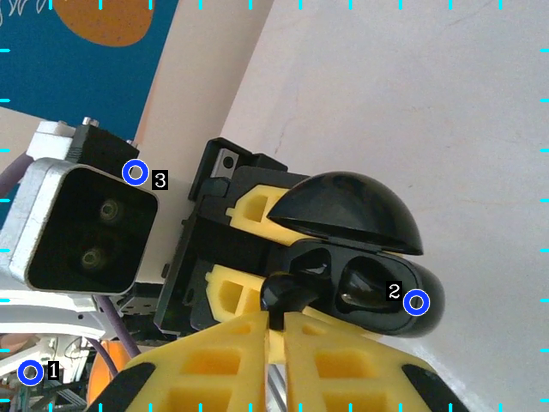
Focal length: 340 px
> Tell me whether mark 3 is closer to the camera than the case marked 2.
nope
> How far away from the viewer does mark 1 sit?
292.1 cm
